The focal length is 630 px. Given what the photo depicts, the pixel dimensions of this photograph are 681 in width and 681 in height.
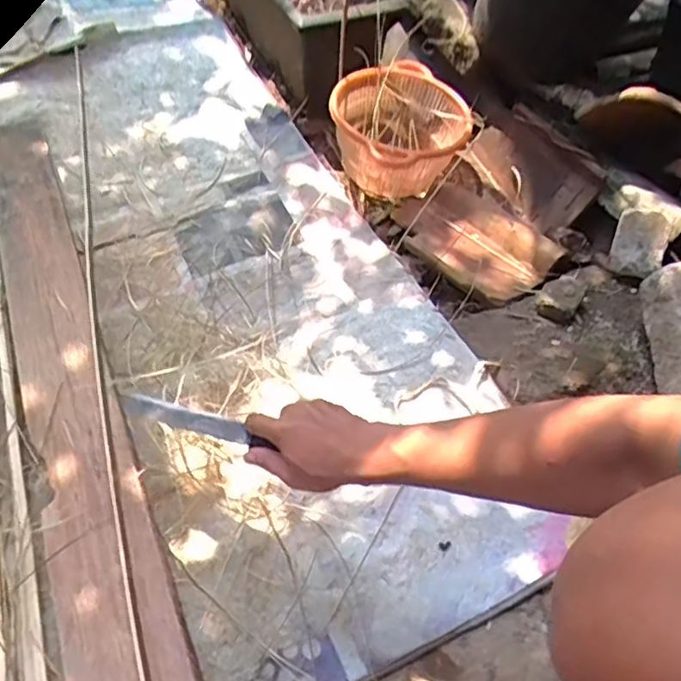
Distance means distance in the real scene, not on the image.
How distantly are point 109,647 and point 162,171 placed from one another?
2.944 feet

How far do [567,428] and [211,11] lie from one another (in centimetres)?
151.5

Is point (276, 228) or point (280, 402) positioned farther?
point (276, 228)

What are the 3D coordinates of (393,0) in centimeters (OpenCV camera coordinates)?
(10.3, -66.5, 123.9)

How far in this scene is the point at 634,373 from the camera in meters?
0.882

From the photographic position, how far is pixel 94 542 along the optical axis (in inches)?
25.33

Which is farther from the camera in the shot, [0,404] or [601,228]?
[601,228]

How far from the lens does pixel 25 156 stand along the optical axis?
1.199m

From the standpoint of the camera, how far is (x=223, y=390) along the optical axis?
2.912ft

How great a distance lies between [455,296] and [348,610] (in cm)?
50.8

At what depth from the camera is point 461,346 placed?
3.028ft

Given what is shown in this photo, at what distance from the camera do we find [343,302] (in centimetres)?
102.2

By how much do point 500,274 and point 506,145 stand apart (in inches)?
11.52

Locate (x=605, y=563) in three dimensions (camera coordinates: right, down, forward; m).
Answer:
(0.096, 0.081, 0.229)

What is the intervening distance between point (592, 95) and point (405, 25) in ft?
1.684

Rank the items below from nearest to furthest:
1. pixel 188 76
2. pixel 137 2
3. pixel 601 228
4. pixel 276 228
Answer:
pixel 601 228, pixel 276 228, pixel 188 76, pixel 137 2

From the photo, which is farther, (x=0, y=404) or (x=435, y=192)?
(x=435, y=192)

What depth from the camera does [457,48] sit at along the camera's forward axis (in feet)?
3.996

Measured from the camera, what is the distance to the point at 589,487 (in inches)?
17.00

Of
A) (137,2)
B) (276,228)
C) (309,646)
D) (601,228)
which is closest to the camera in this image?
(309,646)

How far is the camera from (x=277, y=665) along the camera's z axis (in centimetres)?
64.5

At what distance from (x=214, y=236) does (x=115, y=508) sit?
1.919 feet

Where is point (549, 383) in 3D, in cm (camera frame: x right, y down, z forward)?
(28.6, 5.8, 86.8)
